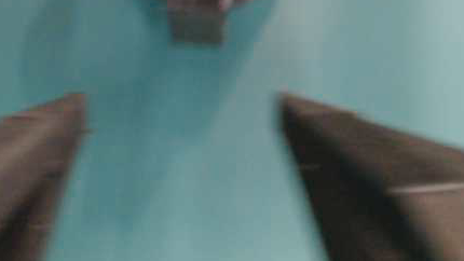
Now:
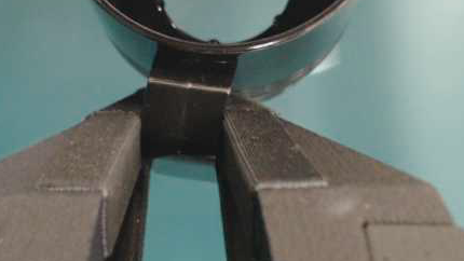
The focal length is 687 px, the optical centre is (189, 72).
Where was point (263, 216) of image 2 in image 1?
on the gripper
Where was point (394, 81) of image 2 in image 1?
out of view
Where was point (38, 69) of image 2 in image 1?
out of view
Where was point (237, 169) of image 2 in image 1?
on the gripper
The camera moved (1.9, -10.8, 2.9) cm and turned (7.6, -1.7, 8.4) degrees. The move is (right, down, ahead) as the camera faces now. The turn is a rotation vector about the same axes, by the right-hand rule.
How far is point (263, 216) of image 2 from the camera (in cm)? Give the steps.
In image 1: it moves with the camera, so can't triangulate
Estimated depth ≈ 9.3 cm
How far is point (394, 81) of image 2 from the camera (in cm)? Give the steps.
In image 1: out of view, so can't triangulate
Estimated depth ≈ 25.0 cm
